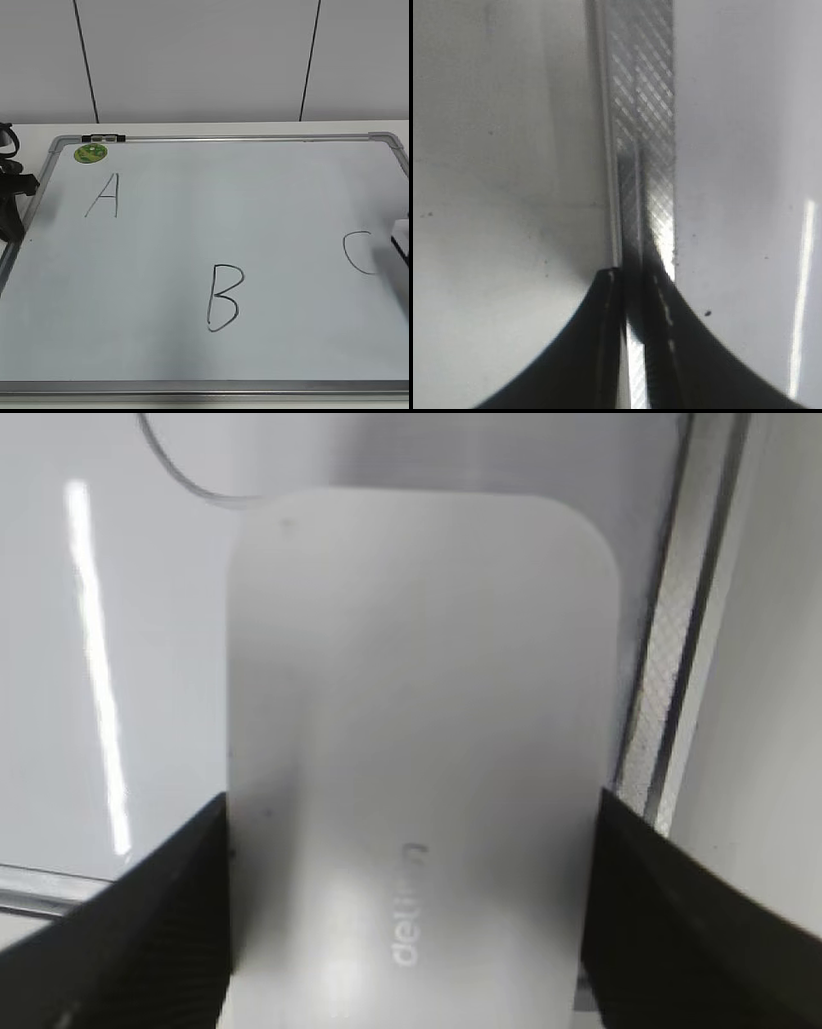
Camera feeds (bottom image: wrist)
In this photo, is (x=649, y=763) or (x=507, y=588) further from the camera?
(x=649, y=763)

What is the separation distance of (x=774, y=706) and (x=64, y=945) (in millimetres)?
189

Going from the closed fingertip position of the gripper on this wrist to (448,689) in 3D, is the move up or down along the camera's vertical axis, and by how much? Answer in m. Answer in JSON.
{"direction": "up", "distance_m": 0.027}

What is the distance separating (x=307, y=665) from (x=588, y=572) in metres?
0.046

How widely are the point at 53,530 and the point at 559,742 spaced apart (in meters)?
0.171

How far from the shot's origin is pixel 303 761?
0.100 metres

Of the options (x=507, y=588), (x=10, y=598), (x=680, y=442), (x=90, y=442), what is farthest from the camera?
(x=10, y=598)

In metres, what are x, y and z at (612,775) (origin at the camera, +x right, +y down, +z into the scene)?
(0.062, 0.024, 0.196)

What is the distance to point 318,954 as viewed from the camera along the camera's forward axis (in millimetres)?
106

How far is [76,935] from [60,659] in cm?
16.0

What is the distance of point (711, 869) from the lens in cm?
21.1

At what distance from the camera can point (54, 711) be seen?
0.704 ft

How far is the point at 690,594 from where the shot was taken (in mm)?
172

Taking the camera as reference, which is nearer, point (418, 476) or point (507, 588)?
point (507, 588)

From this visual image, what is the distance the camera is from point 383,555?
95 millimetres

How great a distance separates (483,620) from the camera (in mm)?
97

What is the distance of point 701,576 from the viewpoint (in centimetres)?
17.0

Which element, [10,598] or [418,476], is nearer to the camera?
[418,476]

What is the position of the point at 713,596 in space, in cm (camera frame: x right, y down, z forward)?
(8.2, -2.8, 17.4)

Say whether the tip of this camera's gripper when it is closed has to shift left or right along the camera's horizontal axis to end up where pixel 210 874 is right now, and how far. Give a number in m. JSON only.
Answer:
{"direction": "left", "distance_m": 0.029}

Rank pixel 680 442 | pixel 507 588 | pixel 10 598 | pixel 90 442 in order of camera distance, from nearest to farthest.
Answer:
pixel 507 588, pixel 680 442, pixel 90 442, pixel 10 598

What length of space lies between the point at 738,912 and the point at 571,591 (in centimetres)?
5.0

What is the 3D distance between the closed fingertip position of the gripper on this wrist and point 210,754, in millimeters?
114

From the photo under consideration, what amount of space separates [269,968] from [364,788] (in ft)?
0.116

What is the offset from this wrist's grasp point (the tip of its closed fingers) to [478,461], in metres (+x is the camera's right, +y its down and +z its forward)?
(0.018, -0.089, 0.049)

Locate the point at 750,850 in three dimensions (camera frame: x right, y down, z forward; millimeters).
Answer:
(109, 50, 206)

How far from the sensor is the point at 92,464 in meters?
0.184
